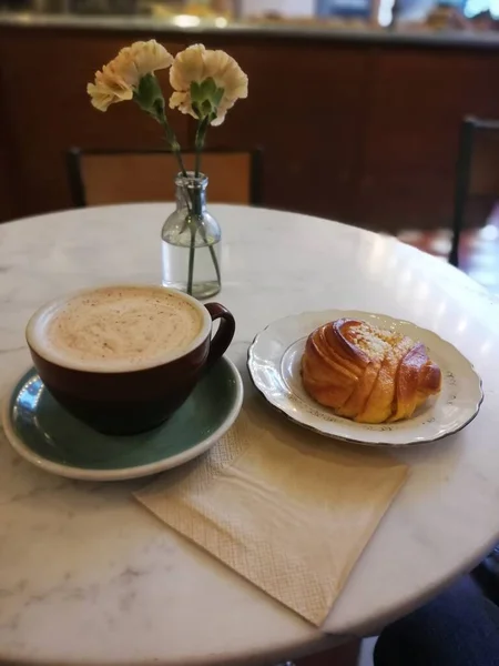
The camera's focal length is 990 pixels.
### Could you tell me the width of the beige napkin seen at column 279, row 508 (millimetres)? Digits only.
105

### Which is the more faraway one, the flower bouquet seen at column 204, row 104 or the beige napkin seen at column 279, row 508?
flower bouquet

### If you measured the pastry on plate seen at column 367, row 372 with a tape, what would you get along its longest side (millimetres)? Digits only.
97

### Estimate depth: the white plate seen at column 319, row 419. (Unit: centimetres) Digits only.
67.1

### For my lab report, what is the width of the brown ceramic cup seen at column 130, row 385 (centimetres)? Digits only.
11.4

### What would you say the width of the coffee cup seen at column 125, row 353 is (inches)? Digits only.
3.7

